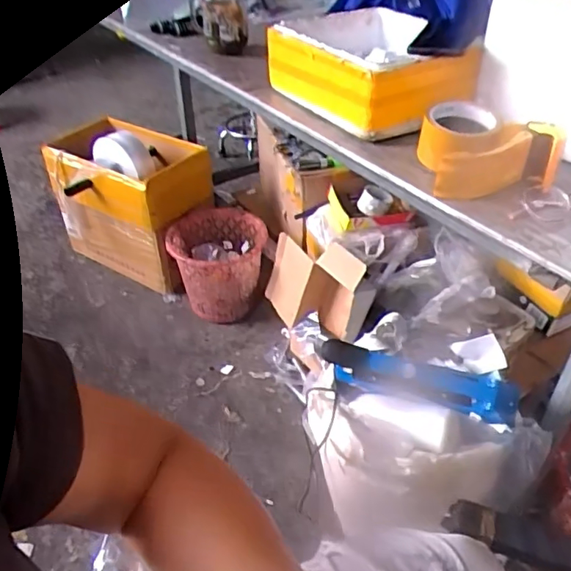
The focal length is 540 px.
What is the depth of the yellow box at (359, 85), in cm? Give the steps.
Edge pixels: (267, 69), (474, 91)
True span ≈ 32.5 cm
Apparent span = sqrt((474 - 267)^2 + (91 - 69)^2) = 208 px
Depth = focal length * true span / apparent span = 540 * 32.5 / 208 = 84.4 cm
